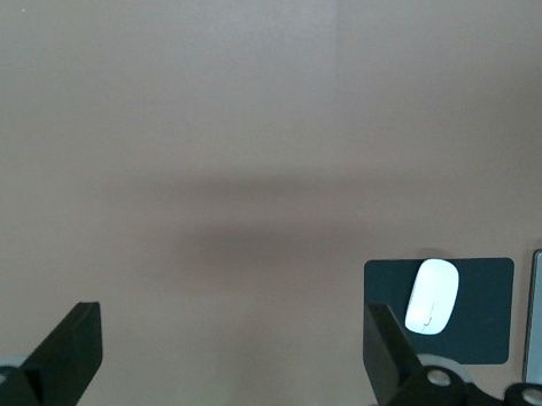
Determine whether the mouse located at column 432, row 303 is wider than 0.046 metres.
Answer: Yes.
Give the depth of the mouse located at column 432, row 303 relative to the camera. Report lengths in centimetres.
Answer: 60.9 centimetres.
